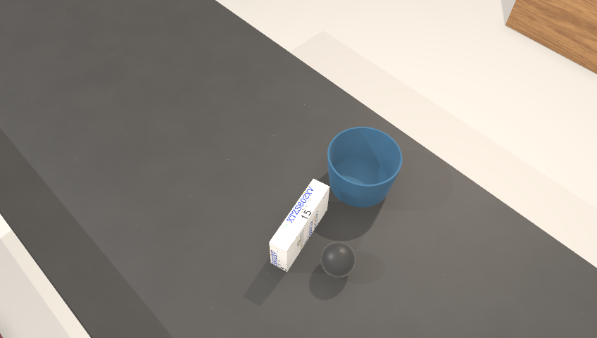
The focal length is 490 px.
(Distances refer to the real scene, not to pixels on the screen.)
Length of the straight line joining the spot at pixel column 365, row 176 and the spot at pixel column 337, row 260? 159 mm
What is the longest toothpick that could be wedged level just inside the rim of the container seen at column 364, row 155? 93 mm
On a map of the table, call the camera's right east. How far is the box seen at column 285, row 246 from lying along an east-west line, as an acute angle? 60 degrees
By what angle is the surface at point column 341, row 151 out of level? 83 degrees
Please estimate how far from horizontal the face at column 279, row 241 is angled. 1 degree
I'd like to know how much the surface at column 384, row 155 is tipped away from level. 83 degrees
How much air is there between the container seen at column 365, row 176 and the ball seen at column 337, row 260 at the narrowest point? 68 mm
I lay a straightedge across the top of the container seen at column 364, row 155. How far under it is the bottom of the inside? 58 mm
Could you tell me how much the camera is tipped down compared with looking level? 54 degrees
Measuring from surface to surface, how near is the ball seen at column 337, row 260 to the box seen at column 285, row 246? 29 mm
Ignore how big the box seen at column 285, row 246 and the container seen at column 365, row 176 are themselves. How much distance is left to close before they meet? 18 mm
